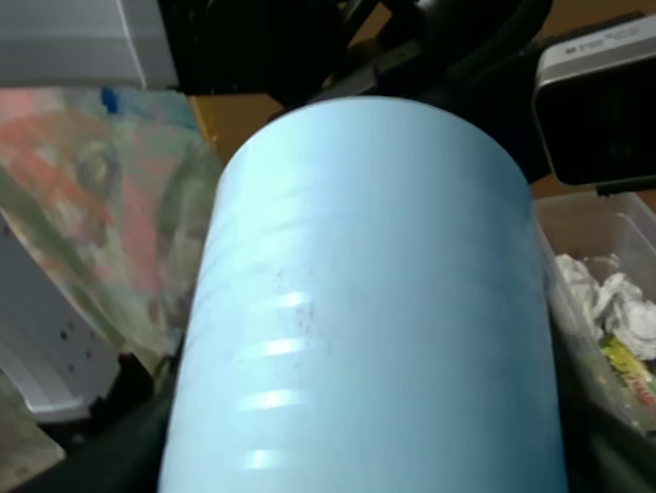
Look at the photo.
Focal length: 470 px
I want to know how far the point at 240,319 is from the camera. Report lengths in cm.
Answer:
7.0
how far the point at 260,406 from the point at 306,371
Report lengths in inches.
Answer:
0.3
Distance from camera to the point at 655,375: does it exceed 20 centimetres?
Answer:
yes
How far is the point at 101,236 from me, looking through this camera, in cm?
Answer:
103.0
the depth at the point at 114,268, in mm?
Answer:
1076
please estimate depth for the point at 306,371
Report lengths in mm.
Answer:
61
